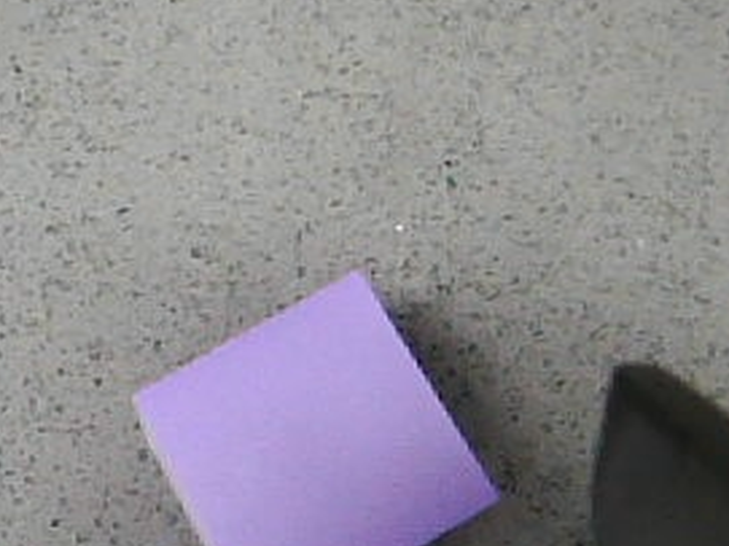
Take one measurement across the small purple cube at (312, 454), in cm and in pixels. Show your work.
Actual span ≈ 6.1 cm
Edges: (192, 521), (432, 388)
Span in pixels = √((432 − 192)² + (521 − 388)²) = 274 px
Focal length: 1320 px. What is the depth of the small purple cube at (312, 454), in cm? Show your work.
Depth = focal length × actual span ÷ span in pixels = 1320 × 6.1 ÷ 274 = 29.4 cm
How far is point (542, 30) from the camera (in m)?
0.398
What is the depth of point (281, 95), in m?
0.391
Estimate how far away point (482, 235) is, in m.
0.375
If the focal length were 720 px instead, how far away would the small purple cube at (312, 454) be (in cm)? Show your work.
Depth = focal length × actual span ÷ span in pixels = 720 × 6.1 ÷ 274 = 16.0 cm
